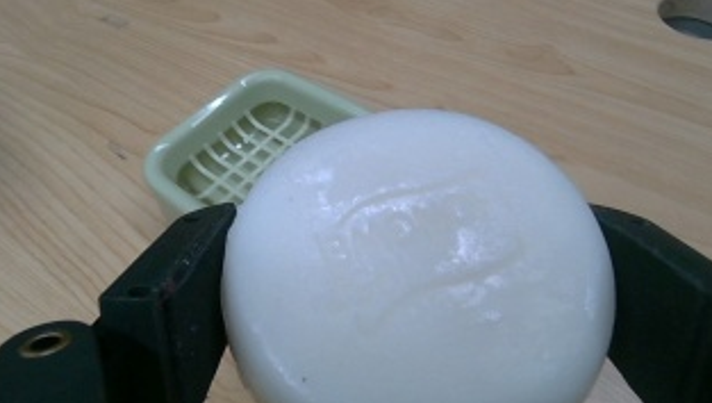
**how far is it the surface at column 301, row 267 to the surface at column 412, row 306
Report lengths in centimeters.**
about 1.8cm

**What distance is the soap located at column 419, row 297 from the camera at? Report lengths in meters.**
about 0.071m

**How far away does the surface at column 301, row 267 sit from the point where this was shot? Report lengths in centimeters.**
about 7.5cm

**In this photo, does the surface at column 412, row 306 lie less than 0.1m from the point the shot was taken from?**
yes

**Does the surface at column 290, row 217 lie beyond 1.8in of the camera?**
yes

